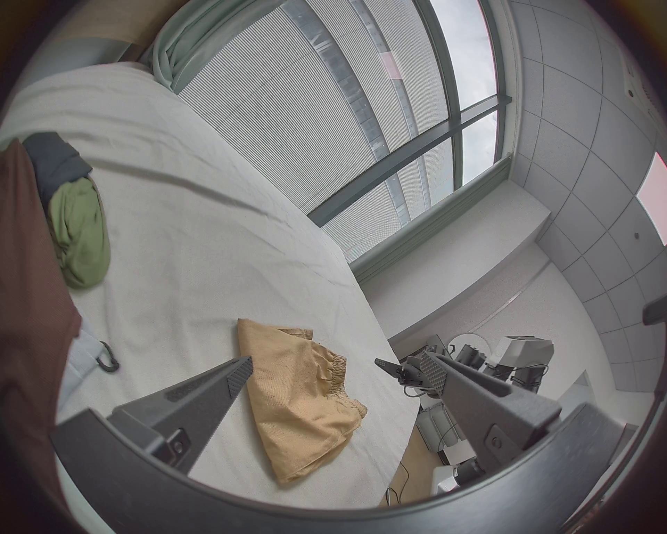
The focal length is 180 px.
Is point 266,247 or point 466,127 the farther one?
point 466,127

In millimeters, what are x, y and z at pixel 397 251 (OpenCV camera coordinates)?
(748, -185, 2014)

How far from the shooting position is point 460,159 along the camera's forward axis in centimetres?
151.1

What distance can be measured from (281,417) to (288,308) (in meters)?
0.268

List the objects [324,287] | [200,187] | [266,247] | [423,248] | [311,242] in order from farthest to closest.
[423,248], [311,242], [324,287], [266,247], [200,187]

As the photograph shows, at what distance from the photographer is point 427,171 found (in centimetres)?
149.4

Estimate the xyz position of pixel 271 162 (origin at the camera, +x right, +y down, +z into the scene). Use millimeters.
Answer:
(-400, -680, 1036)

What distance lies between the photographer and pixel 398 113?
3.407ft

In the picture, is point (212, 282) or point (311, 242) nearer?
point (212, 282)

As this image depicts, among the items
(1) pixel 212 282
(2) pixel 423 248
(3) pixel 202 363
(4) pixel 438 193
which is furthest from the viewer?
(2) pixel 423 248

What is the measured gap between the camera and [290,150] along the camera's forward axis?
1024 mm

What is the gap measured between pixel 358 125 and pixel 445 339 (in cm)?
259.0

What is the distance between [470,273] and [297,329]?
2106 mm

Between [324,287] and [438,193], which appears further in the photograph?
[438,193]

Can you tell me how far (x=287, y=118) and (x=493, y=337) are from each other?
10.498 ft

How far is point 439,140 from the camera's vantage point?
120.5 centimetres

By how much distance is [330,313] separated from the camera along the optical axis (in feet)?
2.103

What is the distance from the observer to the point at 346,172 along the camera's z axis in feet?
4.331

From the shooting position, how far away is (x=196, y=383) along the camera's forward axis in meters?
0.052

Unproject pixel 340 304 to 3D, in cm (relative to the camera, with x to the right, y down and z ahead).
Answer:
(3.2, 16.2, 79.0)

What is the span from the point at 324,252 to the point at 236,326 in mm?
883

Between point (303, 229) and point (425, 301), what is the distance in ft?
5.327

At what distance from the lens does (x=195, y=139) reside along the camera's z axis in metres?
0.455
